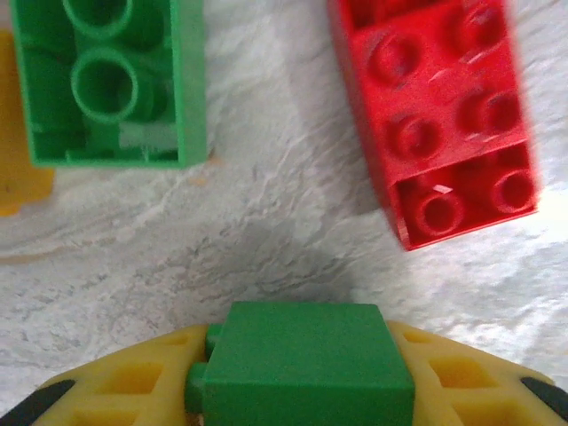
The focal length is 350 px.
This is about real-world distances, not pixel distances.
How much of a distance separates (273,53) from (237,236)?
0.05 metres

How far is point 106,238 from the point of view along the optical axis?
97mm

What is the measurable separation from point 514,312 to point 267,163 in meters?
0.08

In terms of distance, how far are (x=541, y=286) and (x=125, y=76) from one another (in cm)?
12.4

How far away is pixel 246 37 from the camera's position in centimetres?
8.6

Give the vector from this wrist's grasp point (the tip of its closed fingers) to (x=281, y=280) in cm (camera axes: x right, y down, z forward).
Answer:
(-0.3, -1.6, 0.7)

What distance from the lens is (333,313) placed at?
0.286ft

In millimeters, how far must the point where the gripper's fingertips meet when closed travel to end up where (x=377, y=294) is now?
28

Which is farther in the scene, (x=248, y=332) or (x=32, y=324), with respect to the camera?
(x=32, y=324)

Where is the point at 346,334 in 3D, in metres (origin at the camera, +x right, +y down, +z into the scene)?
(0.013, 0.027, 0.079)

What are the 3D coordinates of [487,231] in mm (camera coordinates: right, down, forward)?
(55, 5, 96)

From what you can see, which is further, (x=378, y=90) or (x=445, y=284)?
(x=445, y=284)

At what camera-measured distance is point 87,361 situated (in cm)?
10.6

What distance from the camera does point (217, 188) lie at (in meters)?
0.09

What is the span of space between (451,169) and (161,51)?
0.07 meters

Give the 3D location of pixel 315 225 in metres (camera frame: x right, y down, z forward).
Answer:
(0.007, 0.003, 0.096)

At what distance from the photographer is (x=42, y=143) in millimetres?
71

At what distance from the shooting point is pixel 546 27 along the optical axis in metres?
0.09

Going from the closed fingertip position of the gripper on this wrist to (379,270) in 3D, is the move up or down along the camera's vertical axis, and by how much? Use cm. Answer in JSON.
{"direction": "up", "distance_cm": 1.9}

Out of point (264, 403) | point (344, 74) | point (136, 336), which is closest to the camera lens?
point (264, 403)

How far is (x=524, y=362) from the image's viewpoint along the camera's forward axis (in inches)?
4.12

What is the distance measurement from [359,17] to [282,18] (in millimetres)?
23

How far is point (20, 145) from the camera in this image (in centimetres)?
8.1

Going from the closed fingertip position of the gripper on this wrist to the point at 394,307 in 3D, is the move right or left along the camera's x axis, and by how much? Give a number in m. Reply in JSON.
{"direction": "right", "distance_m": 0.030}

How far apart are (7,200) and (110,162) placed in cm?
3.2

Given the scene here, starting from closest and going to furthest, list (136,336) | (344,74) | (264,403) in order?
1. (264,403)
2. (344,74)
3. (136,336)
